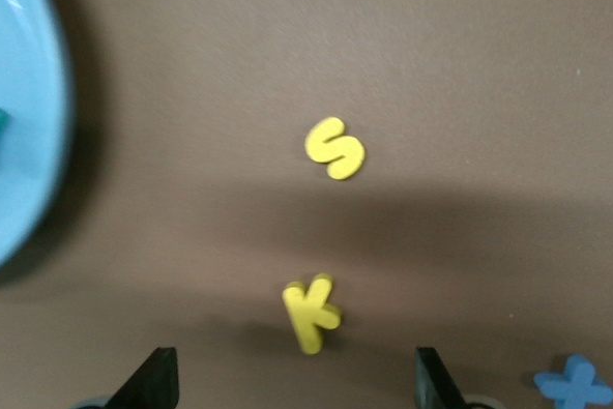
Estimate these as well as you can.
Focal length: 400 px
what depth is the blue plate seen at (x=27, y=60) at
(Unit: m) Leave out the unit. 0.170
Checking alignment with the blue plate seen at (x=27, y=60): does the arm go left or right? left
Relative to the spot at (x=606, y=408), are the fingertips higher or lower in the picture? higher
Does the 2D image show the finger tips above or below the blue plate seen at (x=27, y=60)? below
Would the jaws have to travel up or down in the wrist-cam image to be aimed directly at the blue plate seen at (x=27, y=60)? up
